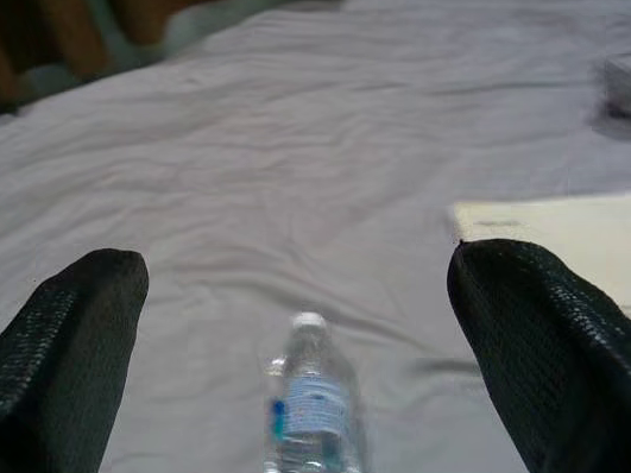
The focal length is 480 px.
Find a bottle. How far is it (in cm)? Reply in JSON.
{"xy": [314, 427], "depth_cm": 32.0}
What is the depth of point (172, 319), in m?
0.461
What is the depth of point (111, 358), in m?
0.082
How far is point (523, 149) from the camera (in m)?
0.584
